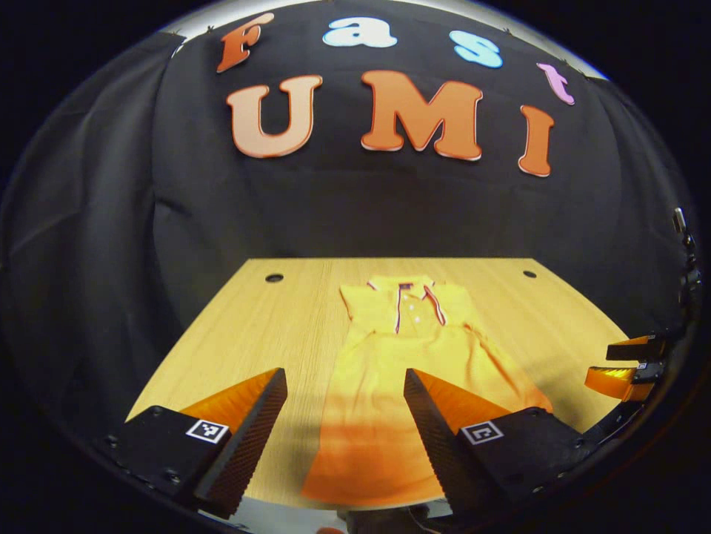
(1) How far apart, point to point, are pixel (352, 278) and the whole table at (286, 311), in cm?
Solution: 19.7 centimetres
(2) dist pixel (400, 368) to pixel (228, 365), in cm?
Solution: 25.1 centimetres
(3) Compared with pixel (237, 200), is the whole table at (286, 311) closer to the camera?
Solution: yes
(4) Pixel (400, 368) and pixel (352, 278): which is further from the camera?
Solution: pixel (352, 278)
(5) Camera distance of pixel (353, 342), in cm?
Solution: 35.3 centimetres
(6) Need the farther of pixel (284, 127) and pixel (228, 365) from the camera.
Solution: pixel (284, 127)
